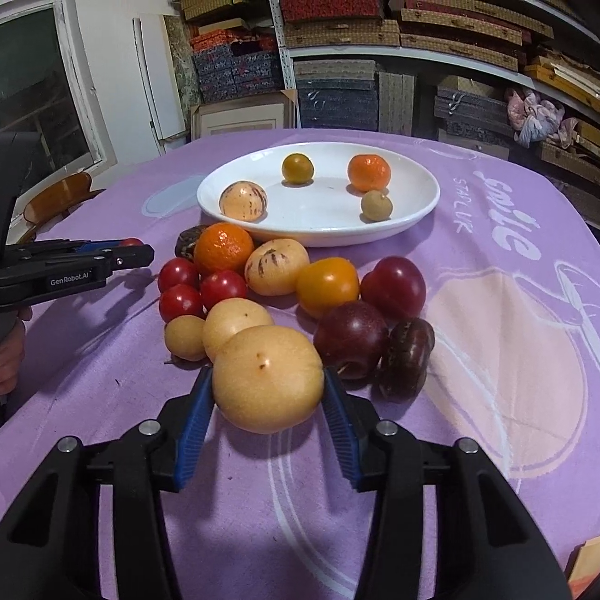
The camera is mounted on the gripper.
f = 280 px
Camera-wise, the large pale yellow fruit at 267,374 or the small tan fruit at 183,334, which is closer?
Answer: large pale yellow fruit
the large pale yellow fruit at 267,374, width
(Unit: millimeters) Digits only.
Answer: 44
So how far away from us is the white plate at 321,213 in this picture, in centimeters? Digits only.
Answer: 26.0
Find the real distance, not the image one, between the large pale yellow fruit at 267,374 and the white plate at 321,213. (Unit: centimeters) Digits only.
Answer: 20.1
